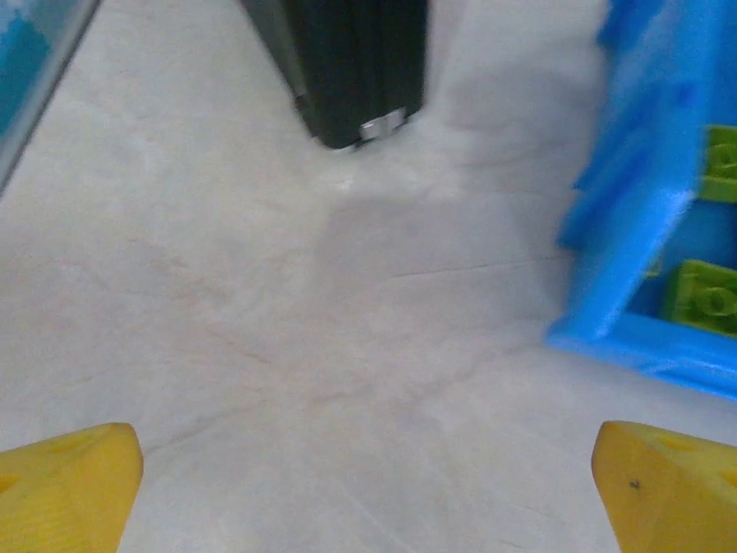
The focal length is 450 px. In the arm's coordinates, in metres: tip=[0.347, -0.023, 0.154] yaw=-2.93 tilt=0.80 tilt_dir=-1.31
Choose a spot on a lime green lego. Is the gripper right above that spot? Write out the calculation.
Lime green lego: at (720, 179)
Going straight down, the gripper lands at: (377, 443)
Gap right in the picture ≈ 0.168 m
Gap up in the picture ≈ 0.118 m
Picture right, in the arm's axes = (cos(yaw), sin(yaw)) = (cos(-2.93), sin(-2.93)) = (-0.978, -0.210)
Picture up, in the arm's axes = (-sin(yaw), cos(yaw)) = (0.210, -0.978)
Move = gap right · picture right + gap up · picture up = 0.168 · (-0.978, -0.210) + 0.118 · (0.210, -0.978) = (-0.140, -0.151) m
Goal = tip + move = (0.347, -0.023) + (-0.140, -0.151) = (0.207, -0.174) m
Distance to move = √((-0.140)² + (-0.151)²) = 0.206 m
Lined up (within 0.02 m)? 0.206 ≥ 0.02, so no
